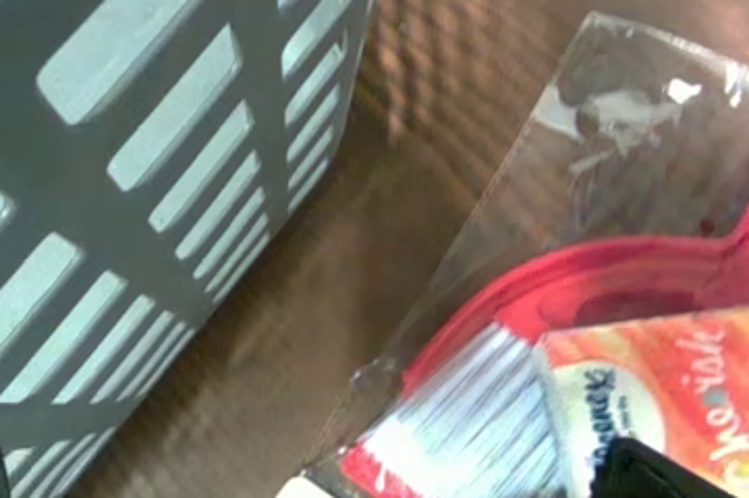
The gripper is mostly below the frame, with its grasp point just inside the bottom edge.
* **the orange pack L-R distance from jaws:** right: 4.5 inches
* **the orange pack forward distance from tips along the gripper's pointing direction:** 3.3 inches
